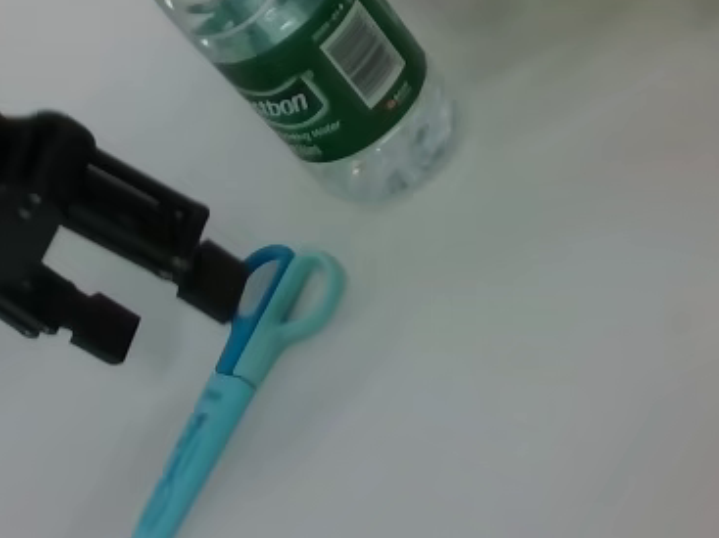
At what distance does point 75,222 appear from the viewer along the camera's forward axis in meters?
0.37

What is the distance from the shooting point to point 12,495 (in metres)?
0.45

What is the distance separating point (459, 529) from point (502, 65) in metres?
0.18

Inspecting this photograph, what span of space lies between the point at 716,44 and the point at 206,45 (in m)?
0.16

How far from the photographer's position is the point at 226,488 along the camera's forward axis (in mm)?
389

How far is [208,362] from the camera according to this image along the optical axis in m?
0.43

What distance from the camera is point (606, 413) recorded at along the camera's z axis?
326 mm

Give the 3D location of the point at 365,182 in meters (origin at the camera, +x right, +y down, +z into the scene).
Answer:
(0.002, -0.031, 0.421)

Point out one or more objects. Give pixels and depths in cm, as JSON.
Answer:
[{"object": "upright bottle", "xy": [285, 16], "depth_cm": 36.5}]

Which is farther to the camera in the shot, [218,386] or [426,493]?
[218,386]

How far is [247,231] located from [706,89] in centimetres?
18.0

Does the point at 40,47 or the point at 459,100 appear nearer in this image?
the point at 459,100

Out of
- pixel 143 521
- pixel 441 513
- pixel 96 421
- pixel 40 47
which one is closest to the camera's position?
pixel 441 513

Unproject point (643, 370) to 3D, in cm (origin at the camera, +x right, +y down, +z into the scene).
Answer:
(7.7, 2.8, 32.8)

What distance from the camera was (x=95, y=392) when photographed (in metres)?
0.46

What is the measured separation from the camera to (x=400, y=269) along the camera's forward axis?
0.40m

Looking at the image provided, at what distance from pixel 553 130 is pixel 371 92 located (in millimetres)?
64

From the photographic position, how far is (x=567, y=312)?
35.4 cm
